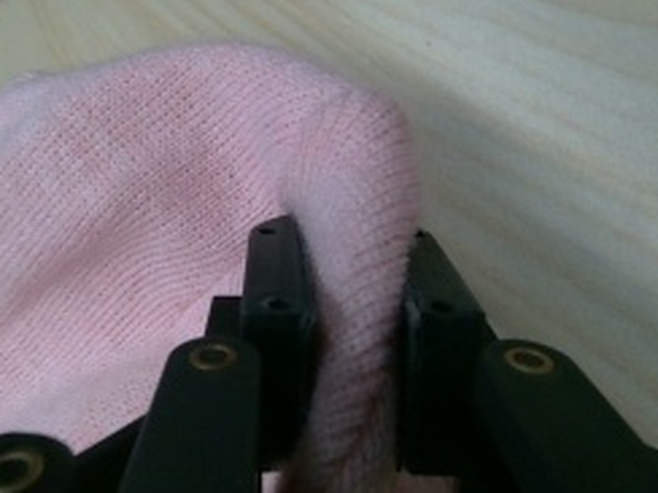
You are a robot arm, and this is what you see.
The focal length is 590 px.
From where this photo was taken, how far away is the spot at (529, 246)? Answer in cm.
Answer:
Roughly 12 centimeters from the viewpoint.
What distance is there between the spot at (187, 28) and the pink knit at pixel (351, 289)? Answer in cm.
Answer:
Roughly 12 centimeters in a straight line.
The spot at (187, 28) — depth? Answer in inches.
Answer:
Maybe 7 inches.
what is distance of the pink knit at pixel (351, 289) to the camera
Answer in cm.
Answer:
8 centimeters or so.
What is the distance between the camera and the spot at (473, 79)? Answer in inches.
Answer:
Looks like 5 inches.
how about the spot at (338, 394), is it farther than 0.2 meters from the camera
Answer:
no
